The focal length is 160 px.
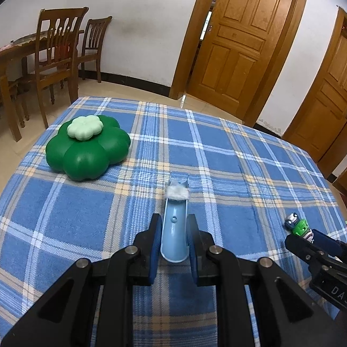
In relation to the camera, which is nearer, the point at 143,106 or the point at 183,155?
the point at 183,155

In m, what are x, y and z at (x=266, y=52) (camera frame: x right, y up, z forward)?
(0.945, 1.245, 1.138)

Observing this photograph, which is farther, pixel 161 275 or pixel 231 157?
pixel 231 157

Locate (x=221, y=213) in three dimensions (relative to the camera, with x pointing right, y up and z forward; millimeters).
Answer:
(47, -39, 154)

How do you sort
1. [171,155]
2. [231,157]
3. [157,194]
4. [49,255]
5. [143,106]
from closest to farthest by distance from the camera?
[49,255] → [157,194] → [171,155] → [231,157] → [143,106]

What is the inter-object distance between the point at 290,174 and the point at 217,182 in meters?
0.164

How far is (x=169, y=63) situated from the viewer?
1.446m

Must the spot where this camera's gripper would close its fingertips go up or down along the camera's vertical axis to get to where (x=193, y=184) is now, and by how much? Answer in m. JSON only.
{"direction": "up", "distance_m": 0.026}

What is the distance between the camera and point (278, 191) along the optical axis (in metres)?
0.196

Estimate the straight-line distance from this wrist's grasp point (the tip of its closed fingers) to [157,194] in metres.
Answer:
0.034

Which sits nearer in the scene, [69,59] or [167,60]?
[69,59]

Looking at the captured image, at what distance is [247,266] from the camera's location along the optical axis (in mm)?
65

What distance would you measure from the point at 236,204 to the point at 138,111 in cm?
20.4

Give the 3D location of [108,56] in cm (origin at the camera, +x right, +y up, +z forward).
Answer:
(-79.4, 143.8, 152.3)

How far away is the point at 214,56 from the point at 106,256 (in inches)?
79.62

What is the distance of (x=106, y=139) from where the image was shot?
6.00 inches

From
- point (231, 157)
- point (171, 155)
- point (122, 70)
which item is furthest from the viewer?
point (122, 70)

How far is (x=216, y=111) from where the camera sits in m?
1.725

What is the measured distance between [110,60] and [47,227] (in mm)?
2156

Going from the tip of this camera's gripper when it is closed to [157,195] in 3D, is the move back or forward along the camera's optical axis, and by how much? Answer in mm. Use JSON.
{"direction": "forward", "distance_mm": 22}

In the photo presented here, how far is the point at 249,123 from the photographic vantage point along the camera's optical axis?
5.188ft

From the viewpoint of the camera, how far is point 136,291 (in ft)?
0.303

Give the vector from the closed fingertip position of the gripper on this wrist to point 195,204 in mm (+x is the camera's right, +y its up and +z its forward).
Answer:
(19, 7, 24)

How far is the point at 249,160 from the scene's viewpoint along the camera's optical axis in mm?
228

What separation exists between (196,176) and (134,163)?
0.227ft

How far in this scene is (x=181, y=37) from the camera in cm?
120.4

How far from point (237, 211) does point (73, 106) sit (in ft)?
0.974
